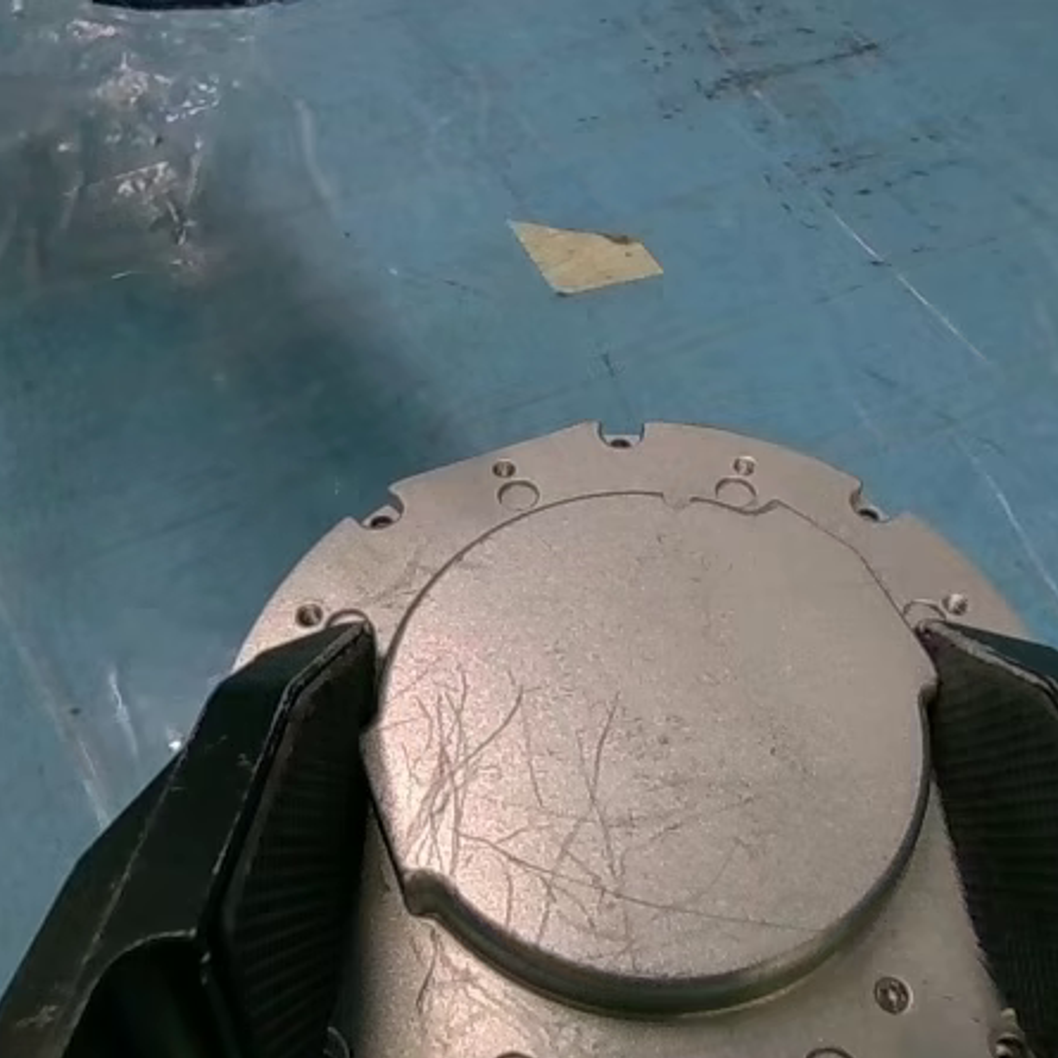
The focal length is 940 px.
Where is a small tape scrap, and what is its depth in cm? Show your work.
Pixel: (588, 255)
Endpoints: (528, 255), (660, 275)
Size in the image = sqrt((660 - 528)^2 + (275 - 255)^2) = 134 px
Actual size ≈ 2.9 cm
Depth = focal length * actual size / size in the image = 940 * 2.9 / 134 = 20.3 cm
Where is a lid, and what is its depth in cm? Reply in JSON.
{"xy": [655, 740], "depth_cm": 8.9}
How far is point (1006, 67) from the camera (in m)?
0.241
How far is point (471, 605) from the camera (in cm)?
10.0
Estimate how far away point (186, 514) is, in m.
0.161
